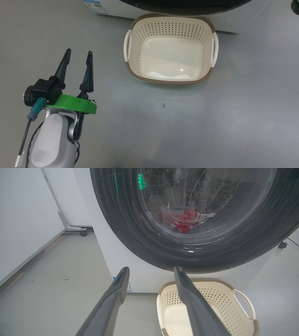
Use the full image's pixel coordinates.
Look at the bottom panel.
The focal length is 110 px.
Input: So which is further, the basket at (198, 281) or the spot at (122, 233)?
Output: The basket at (198, 281).
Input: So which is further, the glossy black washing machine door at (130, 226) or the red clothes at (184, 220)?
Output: The red clothes.
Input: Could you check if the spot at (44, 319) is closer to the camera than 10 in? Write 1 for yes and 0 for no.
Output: 0
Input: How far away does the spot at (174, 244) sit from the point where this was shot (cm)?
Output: 31.7 cm.
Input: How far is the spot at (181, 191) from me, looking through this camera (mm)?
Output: 317 mm.
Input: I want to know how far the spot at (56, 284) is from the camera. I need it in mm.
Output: 584 mm.
